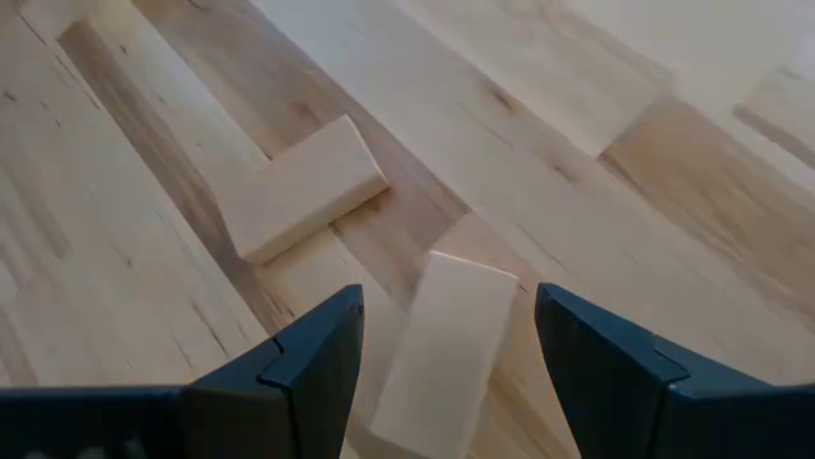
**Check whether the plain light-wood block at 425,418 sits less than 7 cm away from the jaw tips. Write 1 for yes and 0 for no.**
1

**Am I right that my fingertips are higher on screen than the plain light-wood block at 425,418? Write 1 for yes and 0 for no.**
1

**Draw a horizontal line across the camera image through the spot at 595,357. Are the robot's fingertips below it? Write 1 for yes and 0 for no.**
0

